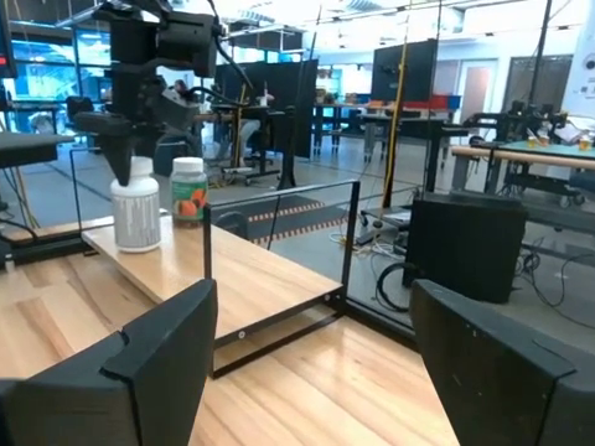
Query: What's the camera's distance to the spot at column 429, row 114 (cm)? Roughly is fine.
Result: about 287 cm
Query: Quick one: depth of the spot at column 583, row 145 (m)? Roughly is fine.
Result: about 2.58 m
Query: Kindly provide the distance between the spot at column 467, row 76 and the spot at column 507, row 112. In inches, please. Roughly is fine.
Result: about 76 in
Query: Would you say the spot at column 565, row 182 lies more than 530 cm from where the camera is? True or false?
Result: false
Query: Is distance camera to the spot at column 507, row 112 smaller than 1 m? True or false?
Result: false
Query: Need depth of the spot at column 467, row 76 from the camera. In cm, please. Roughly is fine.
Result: about 440 cm
